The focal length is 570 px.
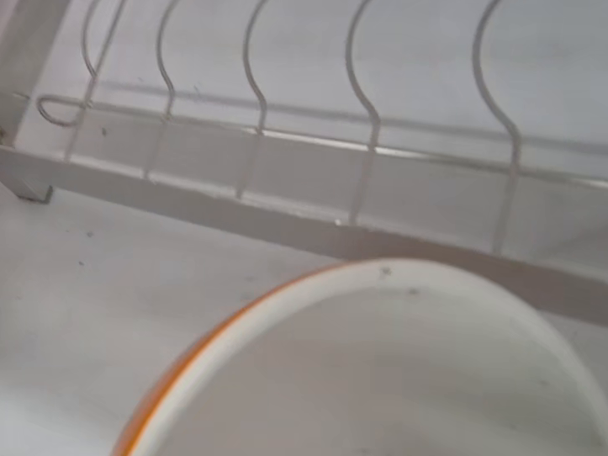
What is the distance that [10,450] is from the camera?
0.719 feet

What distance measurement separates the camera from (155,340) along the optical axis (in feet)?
0.763

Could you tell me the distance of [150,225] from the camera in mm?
251

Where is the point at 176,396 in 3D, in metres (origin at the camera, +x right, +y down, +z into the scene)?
(-0.019, 0.024, 0.084)

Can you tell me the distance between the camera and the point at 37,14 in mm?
228

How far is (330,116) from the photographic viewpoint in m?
0.259

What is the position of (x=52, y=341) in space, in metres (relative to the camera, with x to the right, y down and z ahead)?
(-0.111, 0.048, 0.236)

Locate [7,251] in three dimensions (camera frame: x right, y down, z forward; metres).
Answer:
(-0.144, 0.010, 0.254)

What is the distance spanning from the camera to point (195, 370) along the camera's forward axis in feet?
0.282

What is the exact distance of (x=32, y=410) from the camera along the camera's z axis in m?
0.225

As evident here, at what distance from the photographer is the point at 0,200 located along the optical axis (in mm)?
266

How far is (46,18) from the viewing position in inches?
9.26
